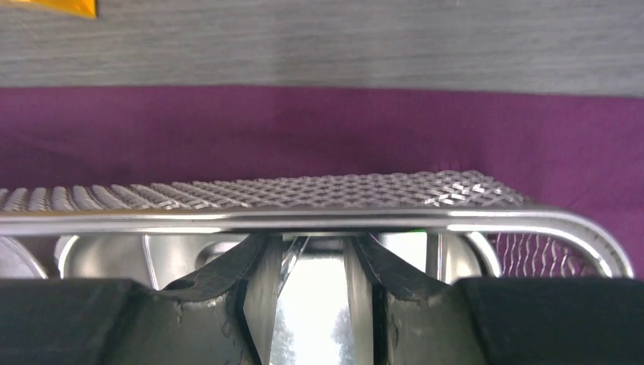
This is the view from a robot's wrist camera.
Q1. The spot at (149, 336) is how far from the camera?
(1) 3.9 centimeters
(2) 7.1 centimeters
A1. 1

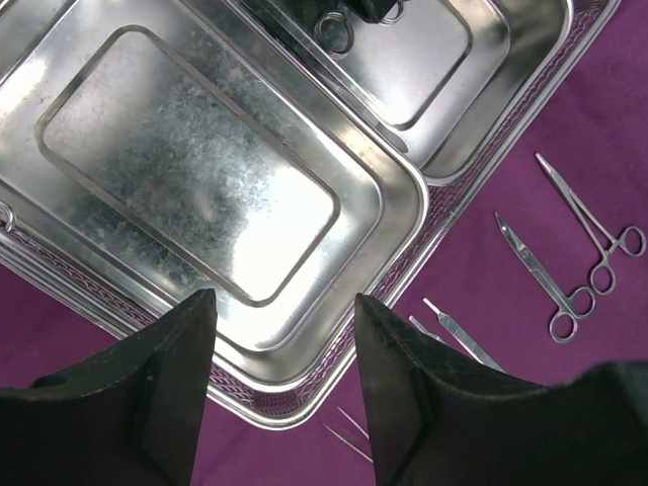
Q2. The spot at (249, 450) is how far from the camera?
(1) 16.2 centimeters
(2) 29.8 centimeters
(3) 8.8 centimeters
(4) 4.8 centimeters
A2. 2

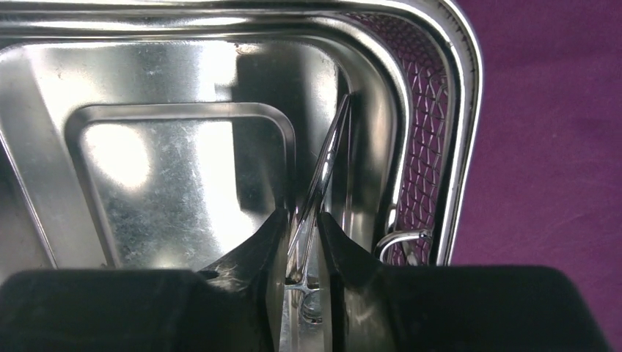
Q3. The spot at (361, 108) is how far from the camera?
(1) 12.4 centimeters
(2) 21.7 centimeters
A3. 1

